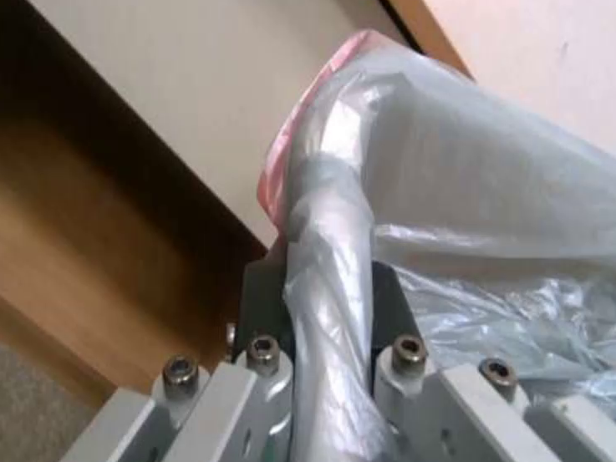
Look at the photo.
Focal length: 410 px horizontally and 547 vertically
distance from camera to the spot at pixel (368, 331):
106 mm
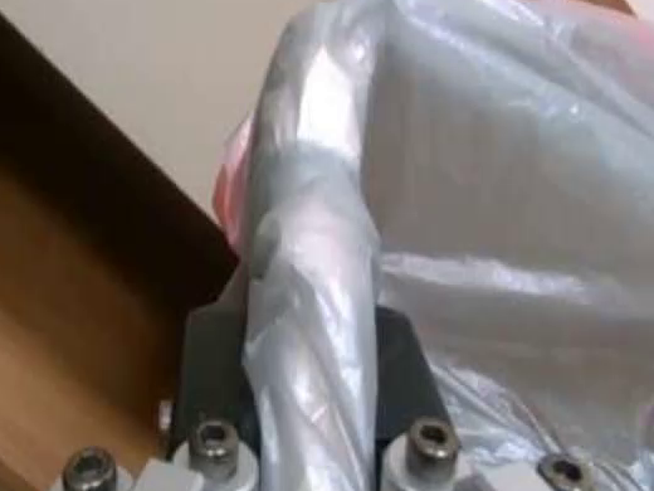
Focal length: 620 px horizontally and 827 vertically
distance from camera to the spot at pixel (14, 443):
379 mm
